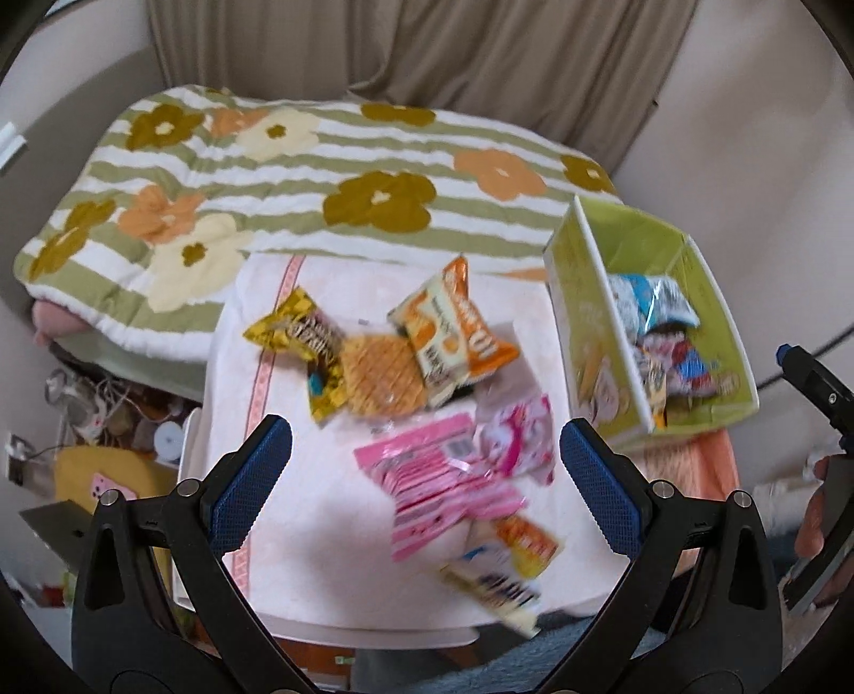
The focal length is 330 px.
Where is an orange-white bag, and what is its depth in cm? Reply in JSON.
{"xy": [455, 345], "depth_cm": 28.9}
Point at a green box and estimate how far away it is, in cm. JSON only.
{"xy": [603, 401], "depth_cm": 28.6}
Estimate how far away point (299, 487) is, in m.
0.263
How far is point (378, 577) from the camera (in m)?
0.232
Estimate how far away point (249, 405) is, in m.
0.293
